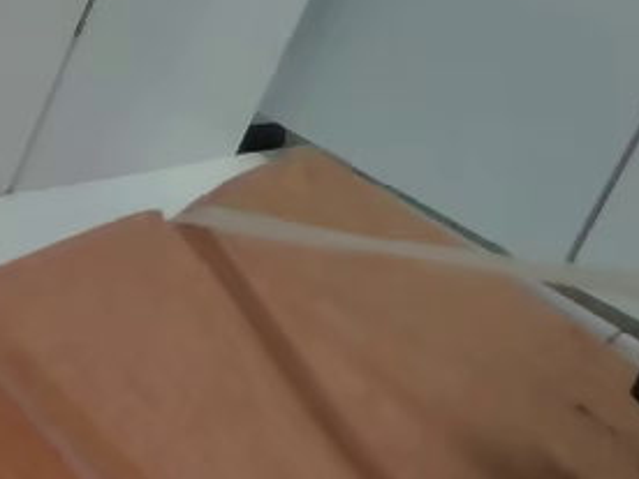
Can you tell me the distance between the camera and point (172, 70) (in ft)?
3.839

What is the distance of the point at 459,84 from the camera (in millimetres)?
1335

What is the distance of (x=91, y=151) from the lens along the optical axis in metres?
1.125

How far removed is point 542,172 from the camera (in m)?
1.315

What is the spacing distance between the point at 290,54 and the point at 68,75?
16.40 inches

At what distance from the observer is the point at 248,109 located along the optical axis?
53.15 inches

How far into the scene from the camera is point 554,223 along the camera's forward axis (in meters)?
1.319

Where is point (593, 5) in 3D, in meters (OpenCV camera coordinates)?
(0.241, -0.207, 1.267)

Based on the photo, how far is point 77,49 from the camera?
102.1 cm

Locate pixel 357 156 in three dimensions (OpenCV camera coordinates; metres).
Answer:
(0.038, -0.083, 1.402)

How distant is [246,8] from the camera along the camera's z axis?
1224mm

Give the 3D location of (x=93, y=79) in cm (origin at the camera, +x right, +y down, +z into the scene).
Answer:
(-17.2, -12.2, 106.5)

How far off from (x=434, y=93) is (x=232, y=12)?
0.238 meters

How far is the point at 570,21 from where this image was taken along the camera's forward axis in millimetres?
1279
